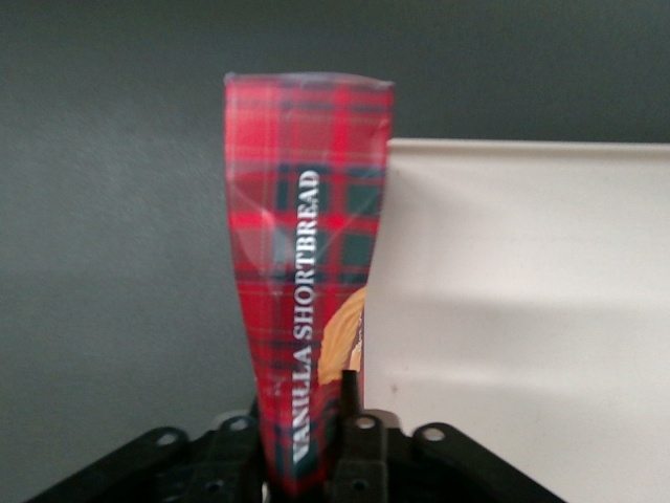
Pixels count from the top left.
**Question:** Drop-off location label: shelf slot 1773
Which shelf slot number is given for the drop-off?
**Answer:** The drop-off is shelf slot 1773.

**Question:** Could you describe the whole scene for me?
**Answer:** A black gripper holds a red tartan package labelled vanilla shortbread, with a golden biscuit pictured on it. Behind it is a plain dark grey-green surface, and a large off-white surface with a raised edge fills the right side.

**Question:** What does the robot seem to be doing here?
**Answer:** Gripping a packaged snack

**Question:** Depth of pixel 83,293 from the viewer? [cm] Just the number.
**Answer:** 21.4

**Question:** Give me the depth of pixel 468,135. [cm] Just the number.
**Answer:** 21.4

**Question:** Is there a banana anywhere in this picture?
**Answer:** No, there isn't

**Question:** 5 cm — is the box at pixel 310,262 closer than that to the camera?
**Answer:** No

